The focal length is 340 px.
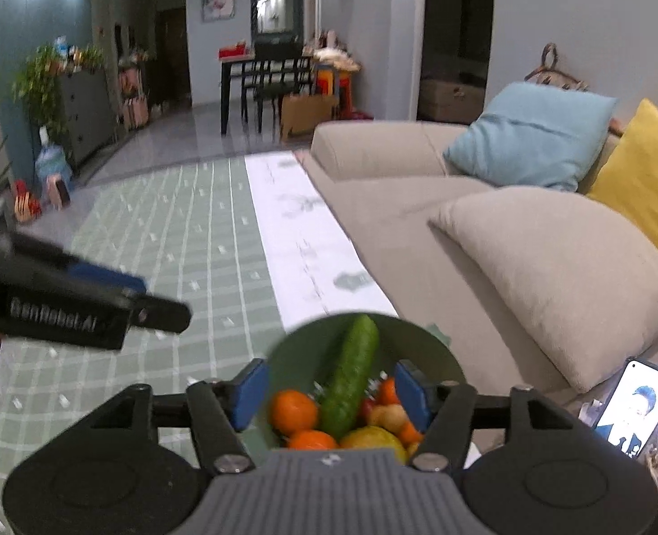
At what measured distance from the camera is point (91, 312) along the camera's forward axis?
99mm

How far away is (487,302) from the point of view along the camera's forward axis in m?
0.466

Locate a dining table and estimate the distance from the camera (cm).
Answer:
[240, 58], 247.3 cm

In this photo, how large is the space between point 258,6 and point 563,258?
201.25 inches

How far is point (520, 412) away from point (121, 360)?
45.3 cm

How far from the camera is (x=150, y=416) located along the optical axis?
0.227ft

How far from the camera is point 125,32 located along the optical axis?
143.37 inches

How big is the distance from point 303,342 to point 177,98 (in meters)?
5.618

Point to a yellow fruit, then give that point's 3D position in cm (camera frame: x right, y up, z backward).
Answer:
[372,437], at (3.6, -14.1, -25.3)

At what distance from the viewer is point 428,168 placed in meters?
0.931

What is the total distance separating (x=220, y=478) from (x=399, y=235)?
23.34 inches

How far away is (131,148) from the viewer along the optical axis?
2780 millimetres

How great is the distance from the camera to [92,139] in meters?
2.500

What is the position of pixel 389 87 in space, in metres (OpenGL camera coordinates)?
(0.422, 1.290, -2.143)

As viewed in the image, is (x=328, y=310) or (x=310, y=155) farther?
(x=310, y=155)

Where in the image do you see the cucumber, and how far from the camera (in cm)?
(353, 377), 30.4 cm

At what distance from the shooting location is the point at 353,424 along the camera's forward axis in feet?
0.963

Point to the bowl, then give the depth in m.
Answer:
[427,342], 0.323 m

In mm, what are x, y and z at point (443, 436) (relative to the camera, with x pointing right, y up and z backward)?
(25, -36, -63)

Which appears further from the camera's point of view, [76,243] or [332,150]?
[332,150]

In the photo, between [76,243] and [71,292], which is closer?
[71,292]
